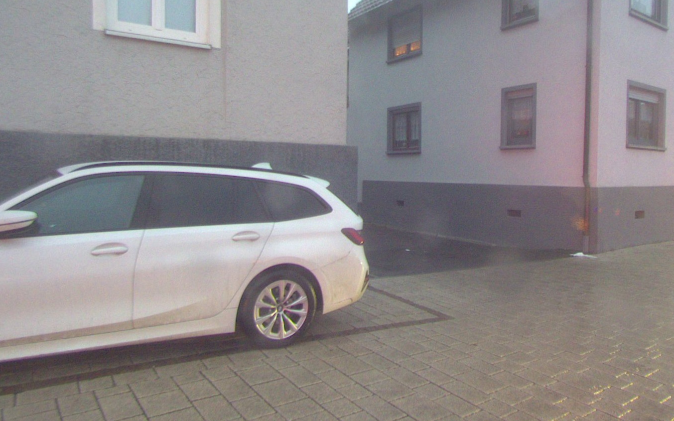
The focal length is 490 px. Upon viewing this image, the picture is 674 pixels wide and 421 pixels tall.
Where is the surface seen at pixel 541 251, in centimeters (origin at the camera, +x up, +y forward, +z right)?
(-84, 1020, 431)

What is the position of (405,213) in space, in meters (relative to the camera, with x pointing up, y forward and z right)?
(-0.08, 14.76, 2.06)

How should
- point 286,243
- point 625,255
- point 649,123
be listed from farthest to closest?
point 649,123
point 625,255
point 286,243

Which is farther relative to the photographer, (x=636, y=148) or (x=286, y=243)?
(x=636, y=148)

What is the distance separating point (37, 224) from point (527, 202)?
9.96m

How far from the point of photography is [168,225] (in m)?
3.75

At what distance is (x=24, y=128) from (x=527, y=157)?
9.62 meters

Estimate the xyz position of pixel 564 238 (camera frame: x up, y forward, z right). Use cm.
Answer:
(-59, 1026, 482)

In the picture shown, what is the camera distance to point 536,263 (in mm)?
8249

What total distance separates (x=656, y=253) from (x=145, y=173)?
955cm

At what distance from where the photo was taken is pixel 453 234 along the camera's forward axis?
13042mm

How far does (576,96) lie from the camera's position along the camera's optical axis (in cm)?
996

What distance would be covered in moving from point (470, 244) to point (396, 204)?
183 inches

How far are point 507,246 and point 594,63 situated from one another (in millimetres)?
4001

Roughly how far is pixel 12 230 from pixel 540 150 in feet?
33.2

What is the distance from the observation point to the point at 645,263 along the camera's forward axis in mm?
8352

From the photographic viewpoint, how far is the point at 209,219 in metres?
3.86

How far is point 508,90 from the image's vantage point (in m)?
11.5

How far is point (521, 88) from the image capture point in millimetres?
11271

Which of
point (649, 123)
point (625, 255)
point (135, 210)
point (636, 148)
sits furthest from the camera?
point (649, 123)

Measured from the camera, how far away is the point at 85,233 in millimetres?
3485

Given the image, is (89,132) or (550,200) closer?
(89,132)

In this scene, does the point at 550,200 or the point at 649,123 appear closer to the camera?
the point at 550,200
